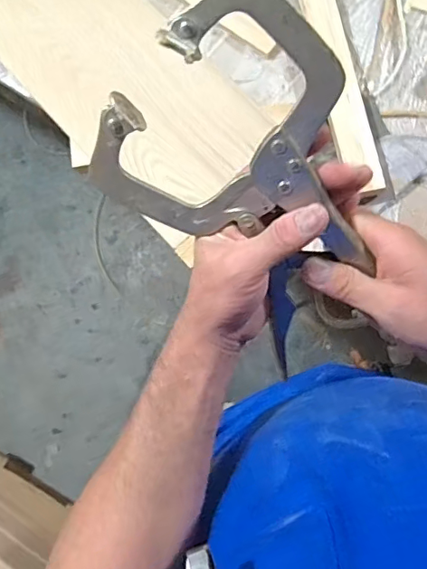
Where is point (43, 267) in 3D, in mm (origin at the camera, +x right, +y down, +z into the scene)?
(-459, -57, 1422)

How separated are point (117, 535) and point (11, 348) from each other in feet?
3.773

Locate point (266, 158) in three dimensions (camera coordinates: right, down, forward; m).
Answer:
(0.033, -0.080, 0.309)

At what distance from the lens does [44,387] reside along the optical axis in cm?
139.1

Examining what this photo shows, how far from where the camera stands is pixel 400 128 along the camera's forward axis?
593 millimetres

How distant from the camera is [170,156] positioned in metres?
0.553

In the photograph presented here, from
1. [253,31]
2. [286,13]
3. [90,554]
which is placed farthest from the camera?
[253,31]

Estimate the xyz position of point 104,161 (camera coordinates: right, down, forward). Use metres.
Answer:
(-0.067, -0.078, 0.314)

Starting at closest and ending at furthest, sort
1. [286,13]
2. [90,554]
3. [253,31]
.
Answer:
[286,13]
[90,554]
[253,31]

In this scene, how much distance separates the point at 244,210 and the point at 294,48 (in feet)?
0.350

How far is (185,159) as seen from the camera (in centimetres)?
55.2

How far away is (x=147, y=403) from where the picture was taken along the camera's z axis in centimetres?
36.7

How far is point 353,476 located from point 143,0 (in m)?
0.552

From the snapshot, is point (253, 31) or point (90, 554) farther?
point (253, 31)

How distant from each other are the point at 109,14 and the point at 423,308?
1.646 feet

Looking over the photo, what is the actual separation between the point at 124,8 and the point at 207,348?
0.448 meters

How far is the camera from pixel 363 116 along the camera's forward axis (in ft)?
1.835

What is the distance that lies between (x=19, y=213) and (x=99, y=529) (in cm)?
122.8

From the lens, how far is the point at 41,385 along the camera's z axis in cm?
139.1

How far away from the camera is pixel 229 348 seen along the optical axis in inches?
14.54

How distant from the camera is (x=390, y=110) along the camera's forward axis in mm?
600
